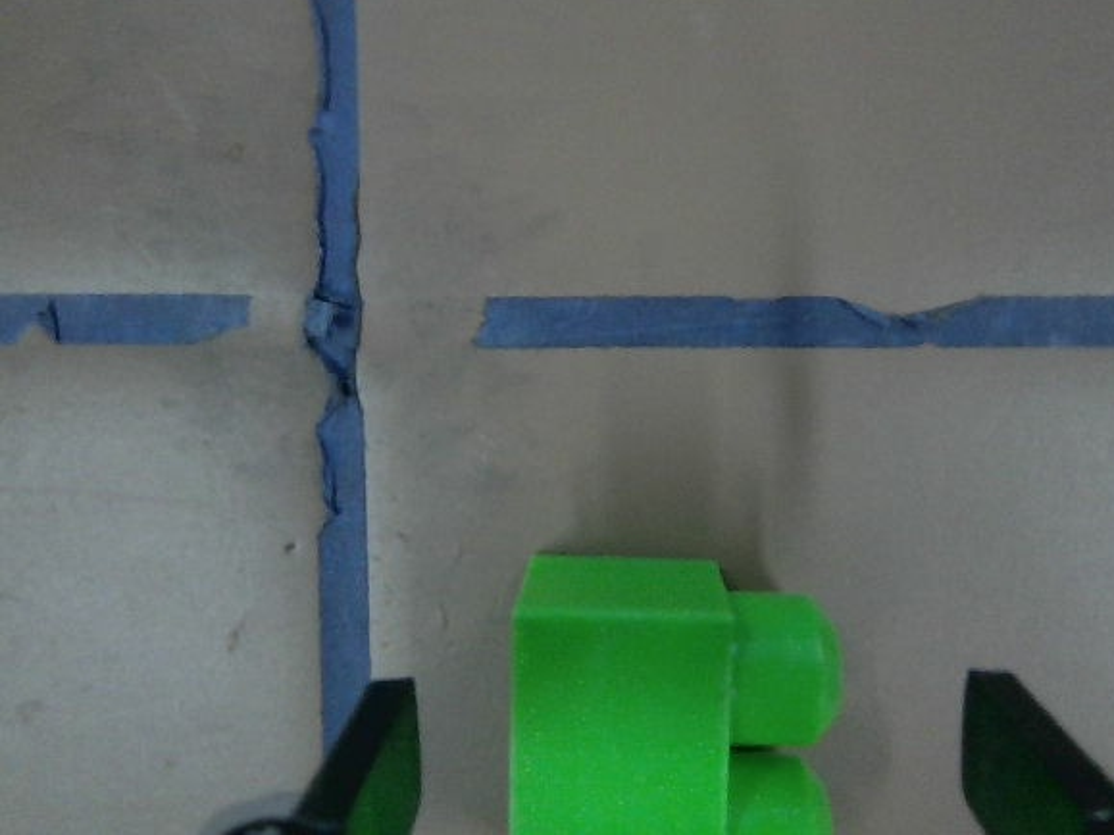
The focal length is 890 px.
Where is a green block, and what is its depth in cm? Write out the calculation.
Position in the image: (651, 670)
Edge pixels: (514, 694), (837, 702)
Apparent size = √((837 − 514)² + (702 − 694)²) = 323 px
True size ≈ 5.7 cm
Depth = focal length × true size ÷ apparent size = 890 × 5.7 ÷ 323 = 15.7 cm
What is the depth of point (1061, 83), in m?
0.17
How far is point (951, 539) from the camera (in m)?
0.18
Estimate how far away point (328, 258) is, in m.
0.18
